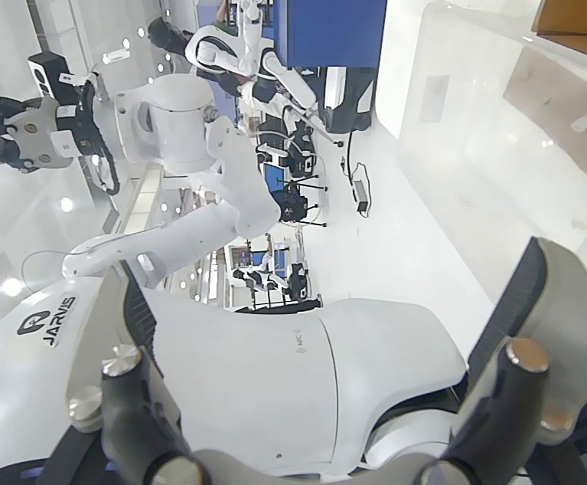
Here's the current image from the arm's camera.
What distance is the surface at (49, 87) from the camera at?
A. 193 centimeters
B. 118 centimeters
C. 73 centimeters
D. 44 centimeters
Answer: D
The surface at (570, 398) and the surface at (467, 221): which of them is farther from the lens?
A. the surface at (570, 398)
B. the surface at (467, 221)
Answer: B
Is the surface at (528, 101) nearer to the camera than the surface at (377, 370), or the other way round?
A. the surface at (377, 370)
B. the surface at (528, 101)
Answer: B
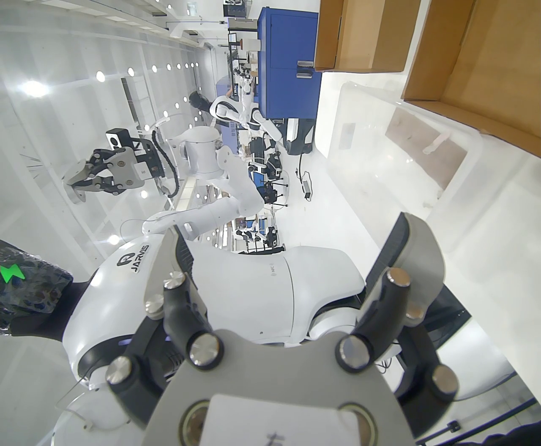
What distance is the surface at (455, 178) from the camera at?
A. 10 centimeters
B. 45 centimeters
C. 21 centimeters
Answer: C
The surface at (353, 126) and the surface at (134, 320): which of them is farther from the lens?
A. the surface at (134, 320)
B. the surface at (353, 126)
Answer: B
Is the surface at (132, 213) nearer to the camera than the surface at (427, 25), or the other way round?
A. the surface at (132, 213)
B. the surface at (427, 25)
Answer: B
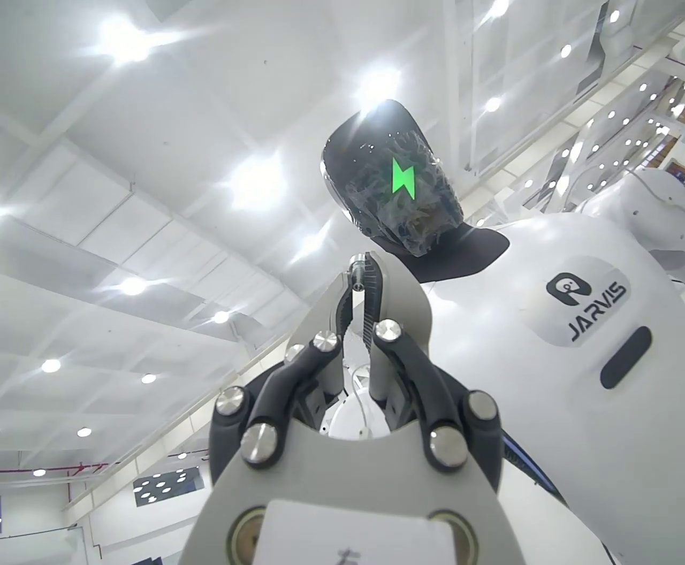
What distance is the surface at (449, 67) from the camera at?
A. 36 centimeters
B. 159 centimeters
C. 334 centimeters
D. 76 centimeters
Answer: C
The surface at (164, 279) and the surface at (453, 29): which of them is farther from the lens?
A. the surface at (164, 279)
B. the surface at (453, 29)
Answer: A
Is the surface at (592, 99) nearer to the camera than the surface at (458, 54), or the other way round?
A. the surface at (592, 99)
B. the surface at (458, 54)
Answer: B
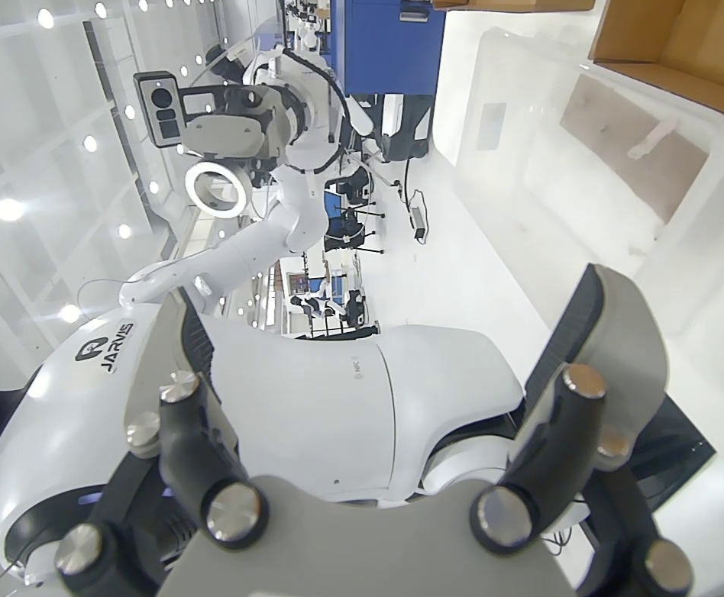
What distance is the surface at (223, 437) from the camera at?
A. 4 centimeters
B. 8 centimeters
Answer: B
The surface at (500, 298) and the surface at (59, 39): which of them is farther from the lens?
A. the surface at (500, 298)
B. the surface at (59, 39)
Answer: B
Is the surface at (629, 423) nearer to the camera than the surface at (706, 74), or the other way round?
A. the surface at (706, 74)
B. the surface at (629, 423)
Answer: B
